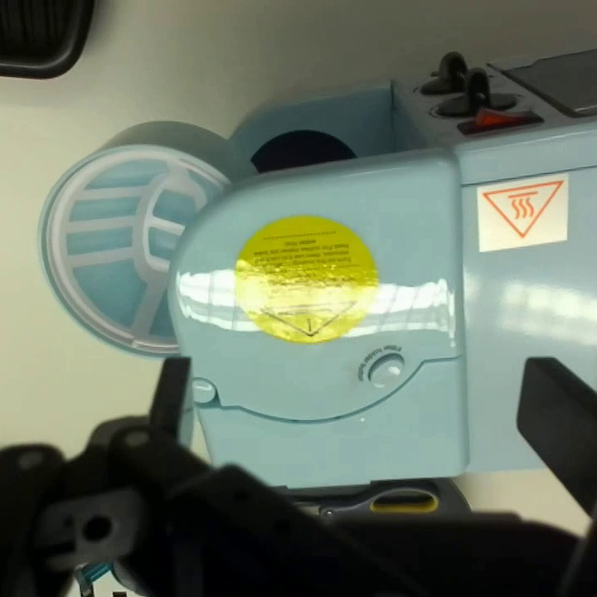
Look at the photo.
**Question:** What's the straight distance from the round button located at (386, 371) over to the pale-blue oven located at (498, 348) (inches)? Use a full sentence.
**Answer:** Measured in 3D, the distance from the round button located at (386, 371) to the pale-blue oven located at (498, 348) is 2.1 inches.

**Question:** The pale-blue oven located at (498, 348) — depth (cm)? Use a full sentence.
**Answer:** The camera sees the pale-blue oven located at (498, 348) at a depth of 29.0 centimetres.

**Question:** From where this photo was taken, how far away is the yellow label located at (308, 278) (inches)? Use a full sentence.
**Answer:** From where the picture was taken, the yellow label located at (308, 278) is about 10.9 inches away.

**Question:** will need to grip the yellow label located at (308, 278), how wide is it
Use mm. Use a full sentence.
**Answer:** Measured across, the yellow label located at (308, 278) comes to 65 millimetres.

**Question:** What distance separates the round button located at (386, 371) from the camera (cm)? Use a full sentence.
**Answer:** The z-distance from the camera to the round button located at (386, 371) is 29.2 centimetres.

